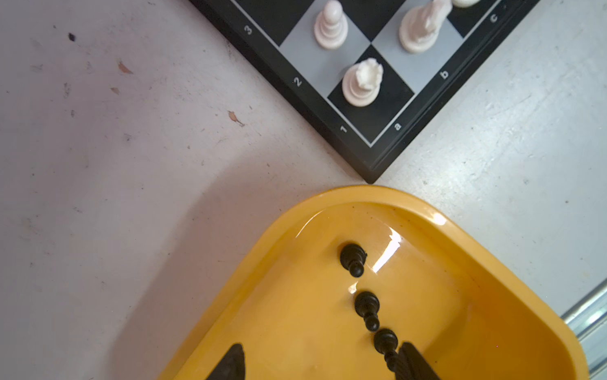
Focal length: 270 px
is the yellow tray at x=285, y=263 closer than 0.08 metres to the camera No
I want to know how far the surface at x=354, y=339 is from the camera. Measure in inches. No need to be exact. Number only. 7
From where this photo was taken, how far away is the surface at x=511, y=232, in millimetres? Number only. 163
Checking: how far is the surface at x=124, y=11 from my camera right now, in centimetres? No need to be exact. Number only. 15
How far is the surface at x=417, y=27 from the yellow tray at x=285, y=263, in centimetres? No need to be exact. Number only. 13
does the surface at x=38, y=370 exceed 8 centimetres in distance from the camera Yes
